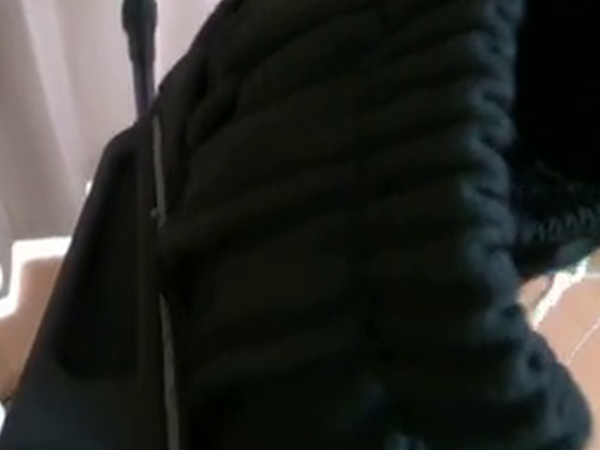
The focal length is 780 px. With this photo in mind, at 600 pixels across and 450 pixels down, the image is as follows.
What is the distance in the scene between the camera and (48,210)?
1.334 meters

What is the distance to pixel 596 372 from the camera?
1.476 metres

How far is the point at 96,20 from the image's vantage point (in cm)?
104.3

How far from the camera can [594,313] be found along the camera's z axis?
154.9 centimetres

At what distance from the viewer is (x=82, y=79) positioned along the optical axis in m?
1.119

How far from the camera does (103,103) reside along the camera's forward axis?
1.208 metres

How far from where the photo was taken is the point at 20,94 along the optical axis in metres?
1.043
